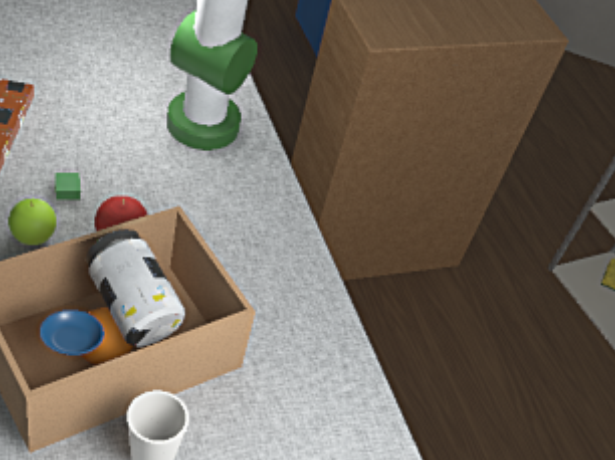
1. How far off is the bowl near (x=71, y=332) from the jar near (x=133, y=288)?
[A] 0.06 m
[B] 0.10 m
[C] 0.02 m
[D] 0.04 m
B
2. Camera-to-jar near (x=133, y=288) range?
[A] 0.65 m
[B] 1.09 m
B
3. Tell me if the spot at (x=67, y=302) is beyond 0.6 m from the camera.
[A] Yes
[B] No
A
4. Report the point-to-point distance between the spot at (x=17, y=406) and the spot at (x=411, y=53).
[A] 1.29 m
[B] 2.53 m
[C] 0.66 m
A
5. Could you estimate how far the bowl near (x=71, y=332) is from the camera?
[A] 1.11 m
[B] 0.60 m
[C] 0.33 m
A
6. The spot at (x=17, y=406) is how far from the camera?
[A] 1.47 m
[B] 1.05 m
B
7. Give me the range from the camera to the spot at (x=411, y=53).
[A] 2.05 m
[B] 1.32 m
A
